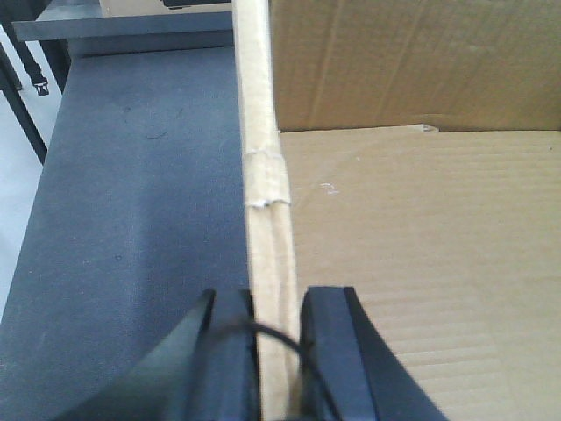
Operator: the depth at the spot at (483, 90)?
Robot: 33.5 cm
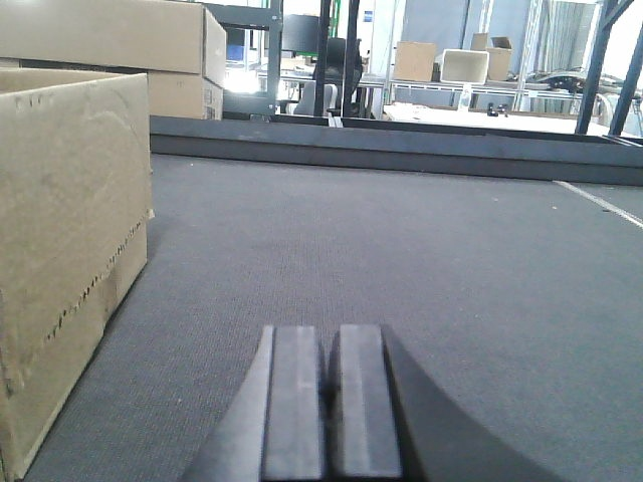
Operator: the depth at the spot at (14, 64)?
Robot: 93.6 cm
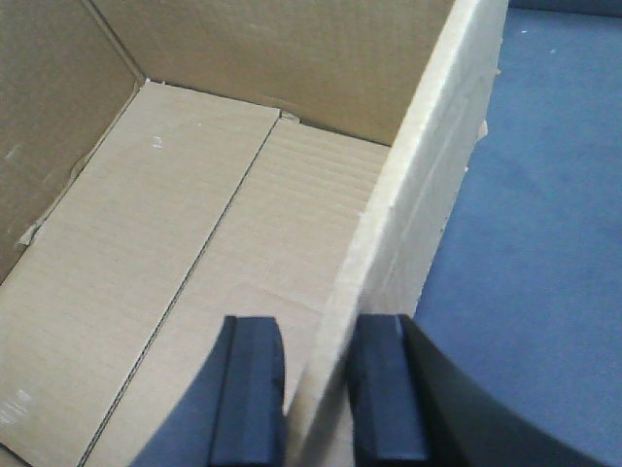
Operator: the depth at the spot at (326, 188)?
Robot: 34.0 cm
